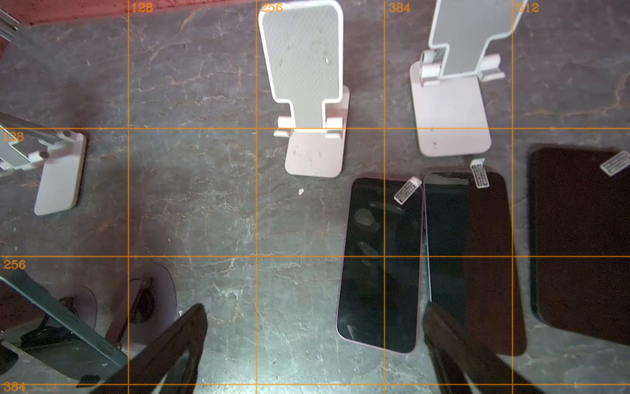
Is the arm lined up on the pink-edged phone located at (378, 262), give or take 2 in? No
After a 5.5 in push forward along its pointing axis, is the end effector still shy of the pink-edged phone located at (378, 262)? No
